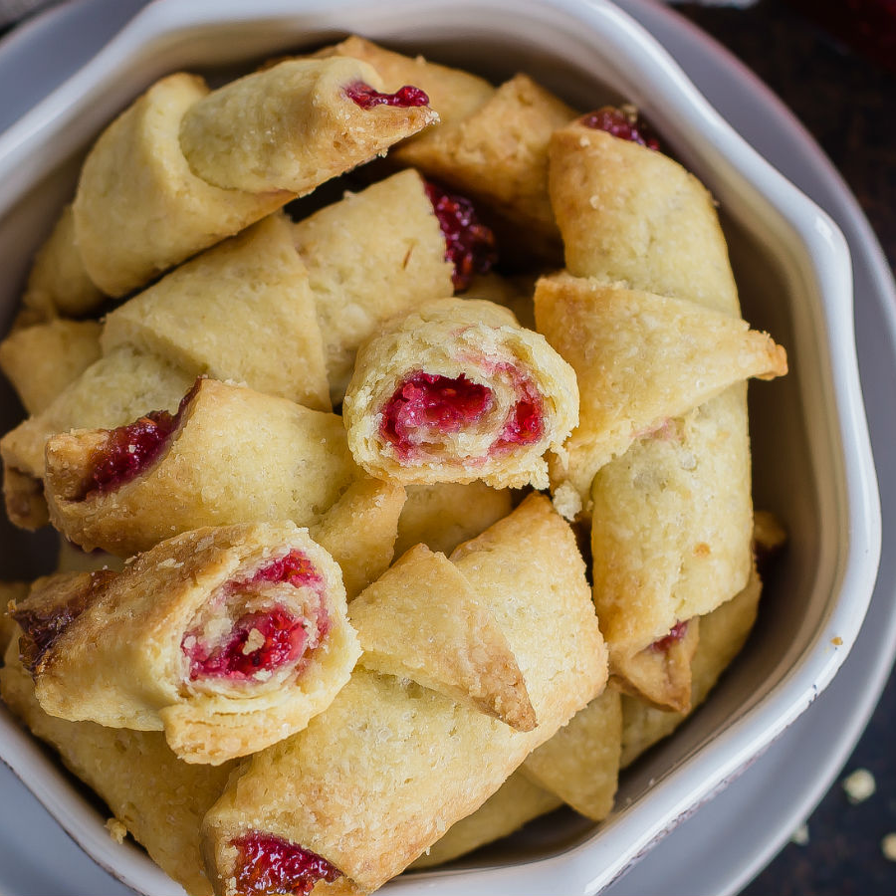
Question: How far should the jaws open to grab the cookie with red filling near (195,641)?
Answer: Approximately 3.4 cm.

Question: i need the depth for the cookie with red filling near (195,641)
Answer: Looks like 22.9 cm.

Question: In the real world, how long is the cookie with red filling near (195,641)?
Answer: 4.9 cm, roughly.

